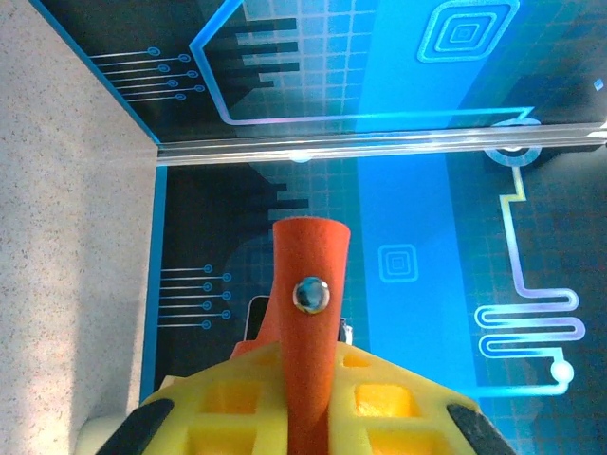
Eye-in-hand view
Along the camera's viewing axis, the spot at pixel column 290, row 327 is 6.4 cm out.
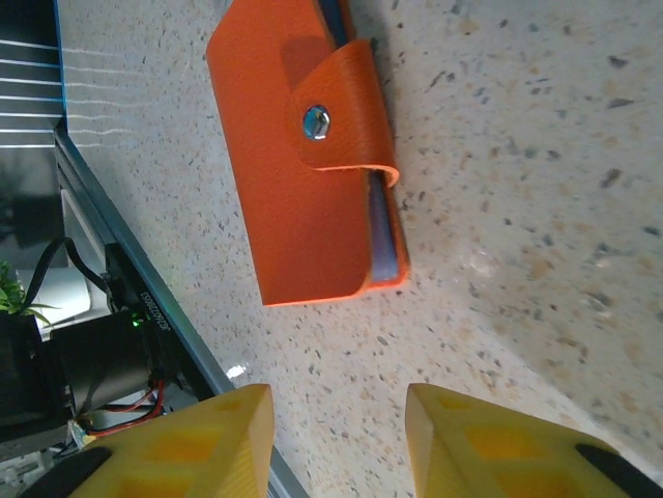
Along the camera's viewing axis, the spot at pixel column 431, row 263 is 11.8 cm out.
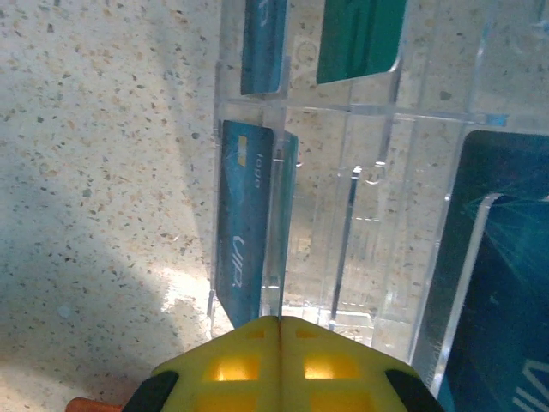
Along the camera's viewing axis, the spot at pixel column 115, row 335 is 18.6 cm out.
